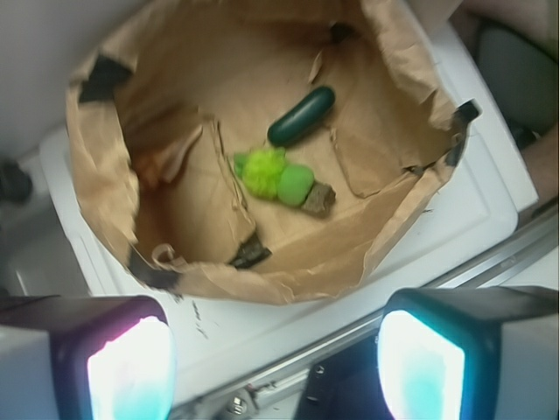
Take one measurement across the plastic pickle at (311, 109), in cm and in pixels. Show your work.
Real span ≈ 7.1 cm
Edges: (271, 144), (334, 91)
Span in the image = √((334 - 271)² + (144 - 91)²) = 82 px
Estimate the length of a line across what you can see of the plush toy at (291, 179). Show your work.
Real span ≈ 9.5 cm
Edges: (234, 161), (335, 193)
Span in the image = √((335 - 234)² + (193 - 161)²) = 106 px
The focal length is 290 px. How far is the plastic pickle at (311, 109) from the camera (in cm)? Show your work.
Depth = focal length × real span / span in the image = 290 × 7.1 / 82 = 25.1 cm
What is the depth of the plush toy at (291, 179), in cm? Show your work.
Depth = focal length × real span / span in the image = 290 × 9.5 / 106 = 26.0 cm
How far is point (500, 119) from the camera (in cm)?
27.3
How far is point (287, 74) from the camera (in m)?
0.279
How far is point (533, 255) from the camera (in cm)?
25.8
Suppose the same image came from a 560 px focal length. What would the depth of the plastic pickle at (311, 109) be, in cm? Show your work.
Depth = focal length × real span / span in the image = 560 × 7.1 / 82 = 48.5 cm
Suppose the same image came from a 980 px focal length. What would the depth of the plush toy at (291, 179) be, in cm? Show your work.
Depth = focal length × real span / span in the image = 980 × 9.5 / 106 = 87.8 cm
